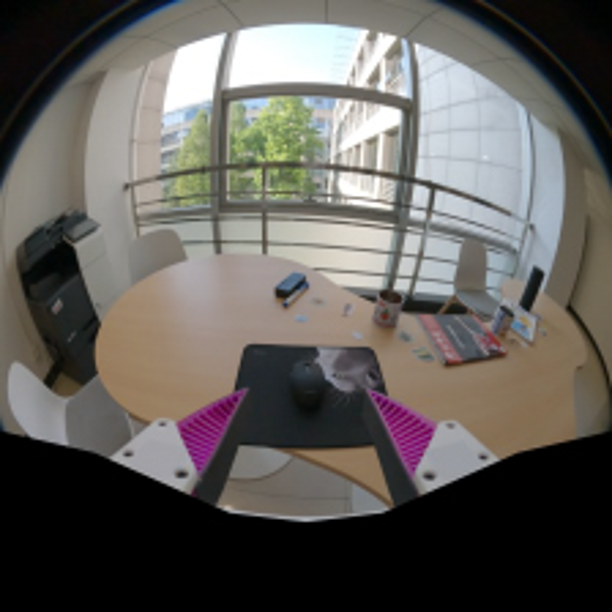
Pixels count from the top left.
### The spot at [198, 189] is how far from the spot at [383, 189], in feet? A rough figure will do.
Roughly 5 feet

### Can you tell how much farther the camera is from the spot at [359, 189] than from the spot at [189, 318], in feet? A rough figure will do.
Roughly 3 feet

### In this picture, how far from the camera is the spot at [383, 189], in feet? A rough figure will do.
Roughly 5 feet

### distance from camera to the spot at [307, 258], in feet? A rough figure will do.
Roughly 6 feet

### Is the spot at [176, 168] nearer to the camera than the spot at [367, 443], or the other way round?
The spot at [367, 443]

### How far away does the spot at [198, 189] sit from the point where this was shot, in feet? A rough figure will do.
Roughly 6 feet

### The spot at [367, 443] and the spot at [189, 318]: distance, in feet? A rough figure will do.
Roughly 2 feet

### dist the spot at [359, 189] to the spot at [176, 168], in feet? A rough figure will do.
Roughly 5 feet

